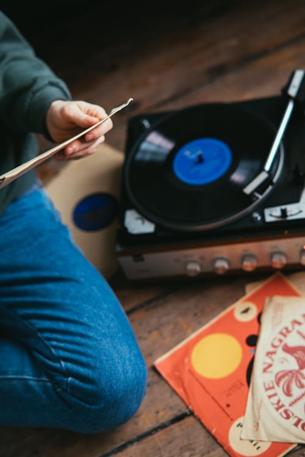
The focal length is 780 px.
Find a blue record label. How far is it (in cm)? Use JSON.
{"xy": [202, 161], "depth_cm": 118.1}
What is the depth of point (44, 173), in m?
1.480
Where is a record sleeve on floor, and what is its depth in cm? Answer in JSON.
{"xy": [91, 203], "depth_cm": 138.4}
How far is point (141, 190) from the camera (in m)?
1.184
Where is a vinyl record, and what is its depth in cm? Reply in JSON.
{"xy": [200, 166], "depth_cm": 118.1}
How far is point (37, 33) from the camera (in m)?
1.775
